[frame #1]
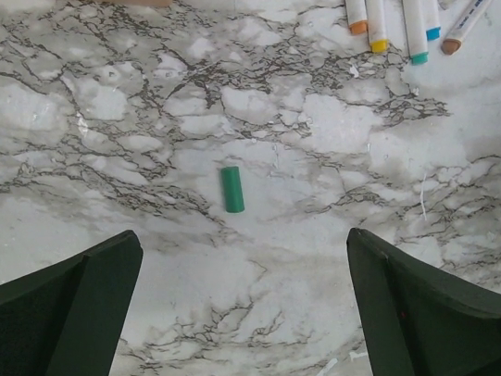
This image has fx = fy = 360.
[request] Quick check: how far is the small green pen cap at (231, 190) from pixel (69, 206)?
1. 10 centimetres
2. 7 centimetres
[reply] 1
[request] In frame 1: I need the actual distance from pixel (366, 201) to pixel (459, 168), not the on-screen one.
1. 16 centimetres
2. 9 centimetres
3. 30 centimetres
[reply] 2
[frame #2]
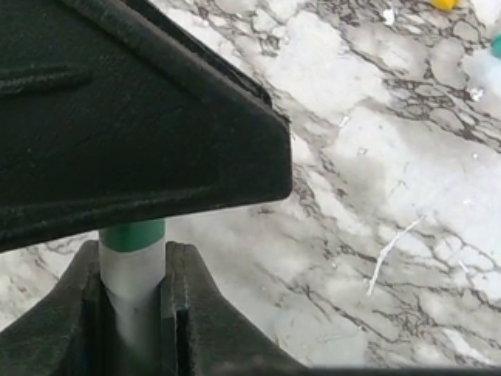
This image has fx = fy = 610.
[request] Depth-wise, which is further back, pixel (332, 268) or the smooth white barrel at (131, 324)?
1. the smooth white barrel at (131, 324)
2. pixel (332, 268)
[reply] 2
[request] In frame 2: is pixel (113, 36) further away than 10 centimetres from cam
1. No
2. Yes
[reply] 1
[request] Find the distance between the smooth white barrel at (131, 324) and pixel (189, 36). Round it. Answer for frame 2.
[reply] 5 centimetres.
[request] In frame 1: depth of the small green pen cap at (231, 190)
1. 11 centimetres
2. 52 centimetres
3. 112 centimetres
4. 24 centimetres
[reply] 4
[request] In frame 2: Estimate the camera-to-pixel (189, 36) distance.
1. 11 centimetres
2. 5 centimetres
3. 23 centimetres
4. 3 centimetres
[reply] 1
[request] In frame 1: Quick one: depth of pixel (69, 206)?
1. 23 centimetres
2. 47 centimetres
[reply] 1
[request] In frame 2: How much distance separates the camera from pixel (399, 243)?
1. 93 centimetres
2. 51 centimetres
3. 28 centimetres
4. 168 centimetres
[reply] 3
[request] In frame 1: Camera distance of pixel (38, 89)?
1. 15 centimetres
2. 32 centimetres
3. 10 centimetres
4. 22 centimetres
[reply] 4
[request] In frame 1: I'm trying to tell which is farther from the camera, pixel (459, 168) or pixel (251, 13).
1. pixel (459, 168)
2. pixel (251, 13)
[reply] 1
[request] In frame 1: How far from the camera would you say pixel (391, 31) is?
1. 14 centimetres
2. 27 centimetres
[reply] 2
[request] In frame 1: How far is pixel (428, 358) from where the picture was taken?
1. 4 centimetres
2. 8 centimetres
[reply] 2
